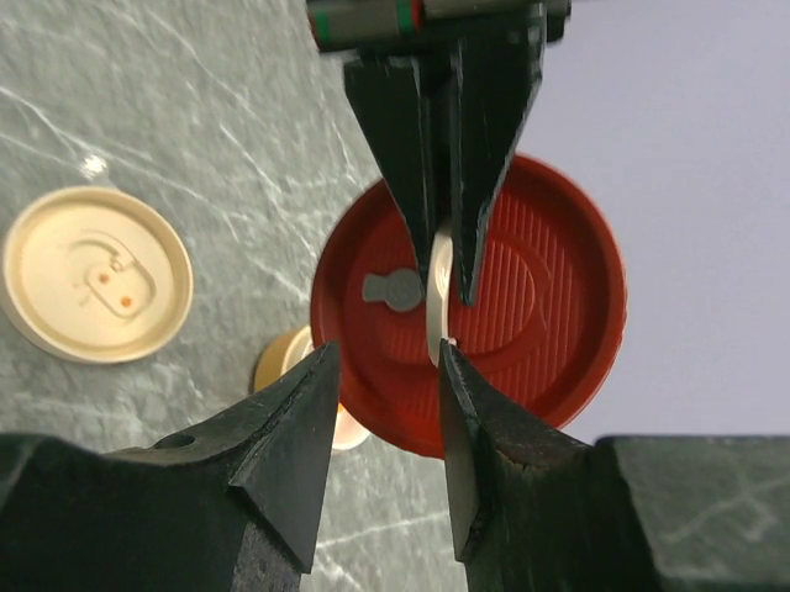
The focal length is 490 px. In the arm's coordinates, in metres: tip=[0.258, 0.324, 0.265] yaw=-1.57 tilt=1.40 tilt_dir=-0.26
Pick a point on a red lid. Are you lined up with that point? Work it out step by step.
Red lid: at (543, 321)
Going straight down, the gripper lands at: (45, 416)
Offset right in the image ≈ 0.042 m
Offset up in the image ≈ 0.016 m
Image right, in the arm's axes = (cos(yaw), sin(yaw)) = (cos(-1.57), sin(-1.57)) = (0.001, -1.000)
Image up, in the arm's axes = (-sin(yaw), cos(yaw)) = (1.000, 0.001)
Move = offset right × image right + offset up × image up = 0.042 × (0.001, -1.000) + 0.016 × (1.000, 0.001) = (0.016, -0.042) m
Goal = tip + move = (0.258, 0.324) + (0.016, -0.042) = (0.274, 0.282) m
Distance to move = √(0.016² + (-0.042)²) = 0.045 m
Lined up (within 0.02 m)? 0.045 ≥ 0.02, so no
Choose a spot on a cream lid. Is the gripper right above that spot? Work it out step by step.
Cream lid: at (96, 274)
Going straight down, the gripper lands at: (45, 416)
Offset right in the image ≈ 0.004 m
Offset up in the image ≈ 0.093 m
Image right, in the arm's axes = (cos(yaw), sin(yaw)) = (cos(-1.57), sin(-1.57)) = (0.001, -1.000)
Image up, in the arm's axes = (-sin(yaw), cos(yaw)) = (1.000, 0.001)
Move = offset right × image right + offset up × image up = 0.004 × (0.001, -1.000) + 0.093 × (1.000, 0.001) = (0.093, -0.004) m
Goal = tip + move = (0.258, 0.324) + (0.093, -0.004) = (0.351, 0.320) m
Distance to move = √(0.093² + (-0.004)²) = 0.093 m
Lined up (within 0.02 m)? 0.093 ≥ 0.02, so no
